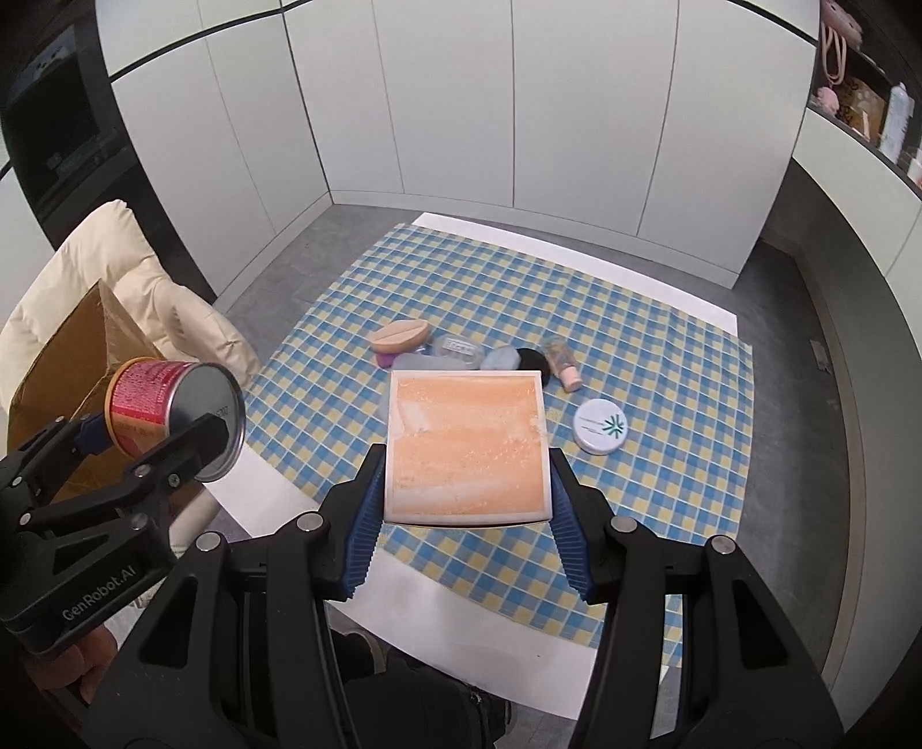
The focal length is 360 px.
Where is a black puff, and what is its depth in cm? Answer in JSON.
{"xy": [531, 360], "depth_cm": 37.7}
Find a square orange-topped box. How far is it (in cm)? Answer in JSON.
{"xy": [467, 446], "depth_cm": 10.4}
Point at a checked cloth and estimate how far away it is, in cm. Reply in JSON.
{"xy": [663, 356], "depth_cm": 38.3}
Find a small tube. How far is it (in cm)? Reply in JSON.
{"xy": [562, 363], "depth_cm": 36.9}
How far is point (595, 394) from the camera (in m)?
0.364
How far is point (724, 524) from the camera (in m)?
0.263
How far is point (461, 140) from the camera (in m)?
1.079
